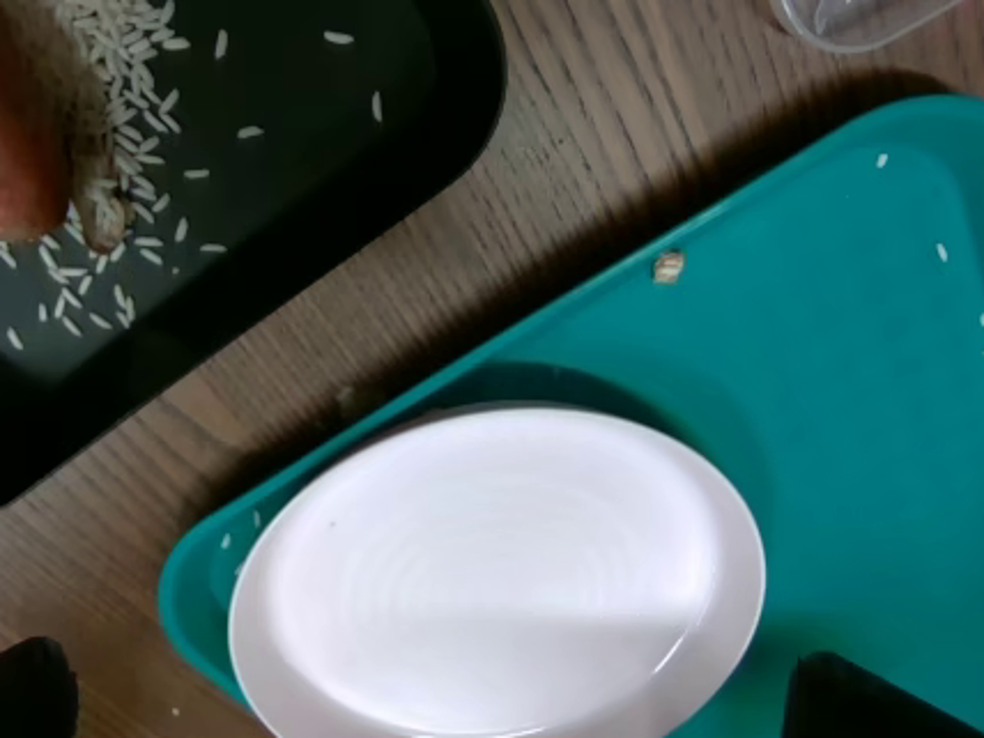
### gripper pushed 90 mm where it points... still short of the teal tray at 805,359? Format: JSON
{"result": true}

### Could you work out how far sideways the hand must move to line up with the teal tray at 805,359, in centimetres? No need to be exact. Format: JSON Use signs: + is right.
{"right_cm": 12}

